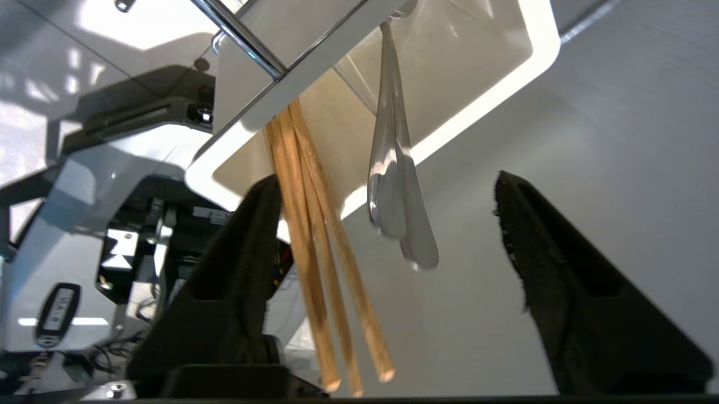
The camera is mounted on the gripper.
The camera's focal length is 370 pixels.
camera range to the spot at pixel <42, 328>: 0.36 m
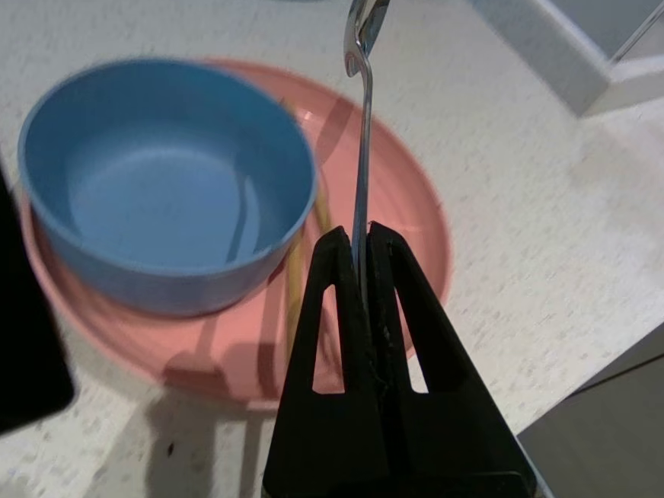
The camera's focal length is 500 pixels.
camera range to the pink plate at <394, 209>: 0.27 m
